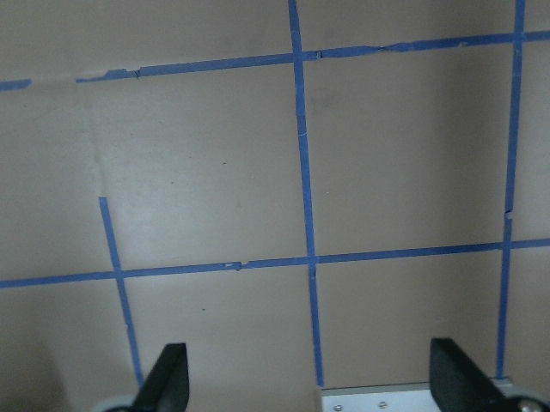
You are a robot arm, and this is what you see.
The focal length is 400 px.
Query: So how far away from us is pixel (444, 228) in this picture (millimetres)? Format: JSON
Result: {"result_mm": 482}
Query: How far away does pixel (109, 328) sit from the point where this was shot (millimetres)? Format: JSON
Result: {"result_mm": 529}
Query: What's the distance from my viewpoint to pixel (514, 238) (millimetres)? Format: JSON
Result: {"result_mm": 482}
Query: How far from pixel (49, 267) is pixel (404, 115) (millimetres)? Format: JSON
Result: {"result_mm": 473}
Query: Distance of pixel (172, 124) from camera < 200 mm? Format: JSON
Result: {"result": false}
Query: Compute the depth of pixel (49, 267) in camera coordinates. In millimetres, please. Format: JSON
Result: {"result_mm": 509}
